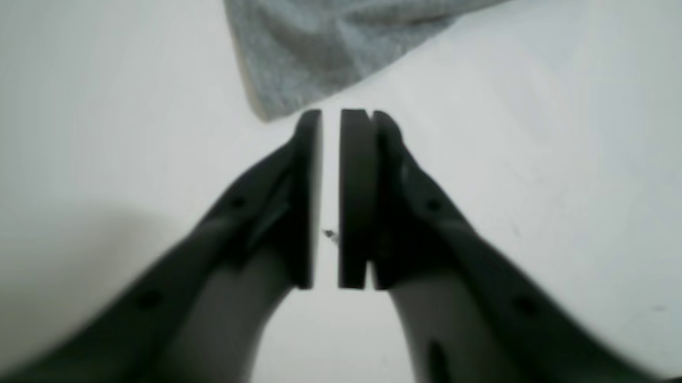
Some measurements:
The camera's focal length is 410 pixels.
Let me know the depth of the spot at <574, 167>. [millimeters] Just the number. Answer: 212
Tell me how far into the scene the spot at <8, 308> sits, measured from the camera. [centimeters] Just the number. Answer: 30.1
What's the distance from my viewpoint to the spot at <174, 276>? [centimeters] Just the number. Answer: 6.7
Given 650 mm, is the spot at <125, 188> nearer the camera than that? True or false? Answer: true
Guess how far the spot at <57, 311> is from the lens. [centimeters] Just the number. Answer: 28.8
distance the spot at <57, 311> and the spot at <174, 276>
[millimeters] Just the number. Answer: 287
